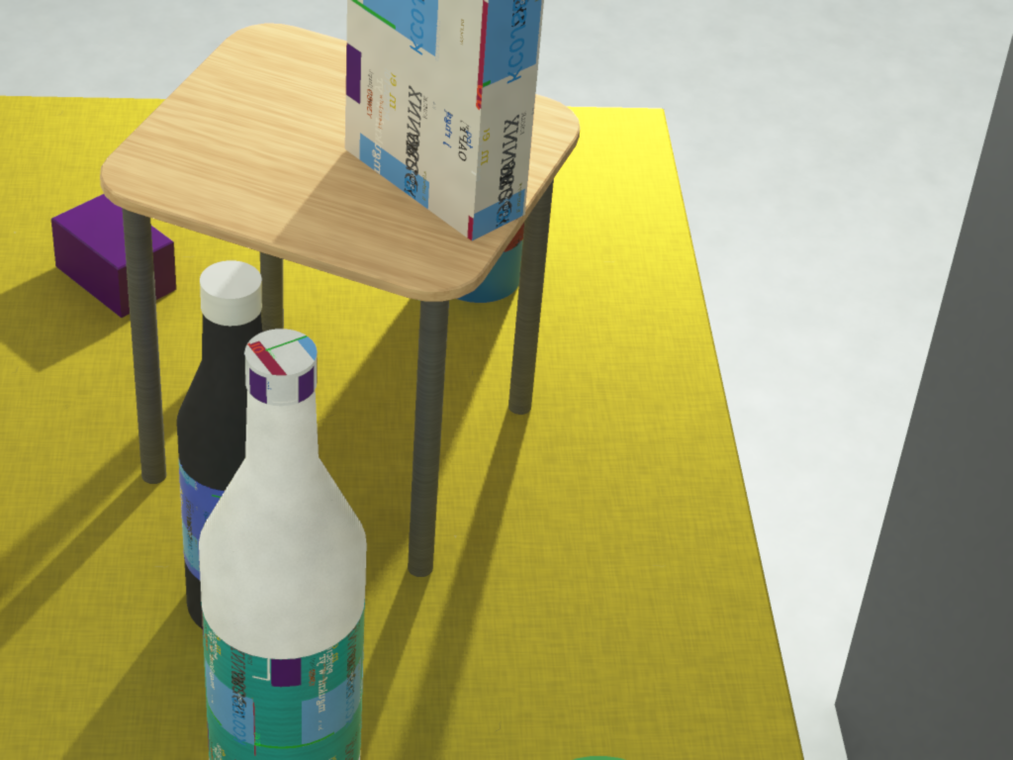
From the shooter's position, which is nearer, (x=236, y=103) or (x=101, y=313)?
(x=236, y=103)

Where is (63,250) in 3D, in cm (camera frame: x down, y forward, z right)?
(-8.5, 134.2, -29.2)

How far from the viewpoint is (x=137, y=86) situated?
9.230 feet

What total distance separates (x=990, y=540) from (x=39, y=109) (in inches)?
31.30

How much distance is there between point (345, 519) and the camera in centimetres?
91.3

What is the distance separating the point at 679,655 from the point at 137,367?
0.35 metres

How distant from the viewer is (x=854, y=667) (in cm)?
198.7

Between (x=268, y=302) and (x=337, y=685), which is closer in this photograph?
(x=337, y=685)

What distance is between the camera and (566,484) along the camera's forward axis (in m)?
1.24

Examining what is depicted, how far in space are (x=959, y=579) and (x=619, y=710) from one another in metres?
0.64

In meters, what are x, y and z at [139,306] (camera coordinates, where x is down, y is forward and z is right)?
(-0.041, 1.125, -0.202)

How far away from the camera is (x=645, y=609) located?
3.823ft

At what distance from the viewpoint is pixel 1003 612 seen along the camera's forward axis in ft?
5.10

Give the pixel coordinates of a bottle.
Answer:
(283, 580)

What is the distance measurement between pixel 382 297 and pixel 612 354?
160 mm

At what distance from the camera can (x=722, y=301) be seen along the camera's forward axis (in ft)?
8.34

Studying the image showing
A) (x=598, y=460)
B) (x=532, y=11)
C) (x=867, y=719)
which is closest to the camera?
(x=532, y=11)

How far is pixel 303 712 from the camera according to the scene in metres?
0.95
